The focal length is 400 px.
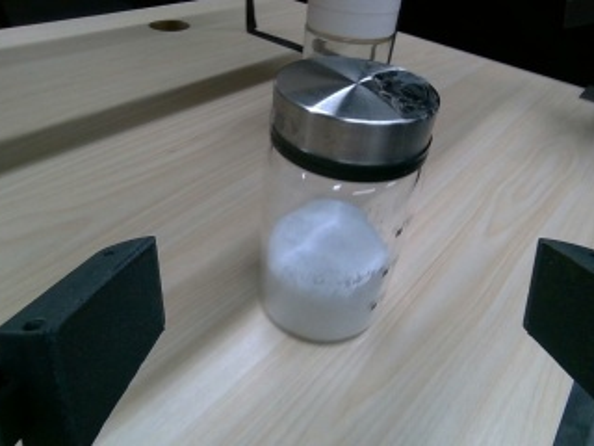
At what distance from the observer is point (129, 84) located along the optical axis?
1.528 feet

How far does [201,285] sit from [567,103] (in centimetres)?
59.5

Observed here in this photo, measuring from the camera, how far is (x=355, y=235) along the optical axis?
191mm

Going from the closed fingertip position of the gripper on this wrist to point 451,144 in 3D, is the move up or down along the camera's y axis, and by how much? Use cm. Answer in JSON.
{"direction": "up", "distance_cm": 9.3}

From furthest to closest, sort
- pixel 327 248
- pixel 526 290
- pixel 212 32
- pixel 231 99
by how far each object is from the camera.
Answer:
pixel 212 32
pixel 231 99
pixel 526 290
pixel 327 248

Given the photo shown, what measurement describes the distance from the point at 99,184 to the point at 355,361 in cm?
23.8

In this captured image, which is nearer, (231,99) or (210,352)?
(210,352)

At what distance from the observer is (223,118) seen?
0.427m

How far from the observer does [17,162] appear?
0.331 m

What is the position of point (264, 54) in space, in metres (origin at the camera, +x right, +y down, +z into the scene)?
(-0.047, -0.248, 0.592)

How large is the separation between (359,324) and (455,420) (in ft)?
0.222

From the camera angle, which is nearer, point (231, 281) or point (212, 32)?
point (231, 281)

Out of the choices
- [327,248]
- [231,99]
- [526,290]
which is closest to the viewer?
[327,248]

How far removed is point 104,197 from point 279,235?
175 mm

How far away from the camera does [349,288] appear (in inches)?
7.93

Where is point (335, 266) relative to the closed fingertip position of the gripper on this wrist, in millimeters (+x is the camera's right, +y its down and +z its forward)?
(6, 15, 83)

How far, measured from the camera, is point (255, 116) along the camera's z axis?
0.437 meters

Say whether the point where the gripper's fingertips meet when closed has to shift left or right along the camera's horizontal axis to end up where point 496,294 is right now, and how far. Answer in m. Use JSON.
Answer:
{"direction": "right", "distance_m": 0.124}

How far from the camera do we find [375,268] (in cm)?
20.2

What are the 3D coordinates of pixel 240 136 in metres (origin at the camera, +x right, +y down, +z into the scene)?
(-0.056, -0.086, 0.401)

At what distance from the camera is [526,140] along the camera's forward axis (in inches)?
18.31

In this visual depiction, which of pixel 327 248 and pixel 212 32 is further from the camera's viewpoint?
pixel 212 32

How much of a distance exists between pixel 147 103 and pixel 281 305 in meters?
0.316

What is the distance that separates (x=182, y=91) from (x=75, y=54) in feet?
0.564

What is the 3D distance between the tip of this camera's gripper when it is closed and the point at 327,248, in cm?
8.1

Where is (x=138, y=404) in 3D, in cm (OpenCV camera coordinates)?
(-7.6, 8.7, 19.4)

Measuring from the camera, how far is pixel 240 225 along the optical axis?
300 mm
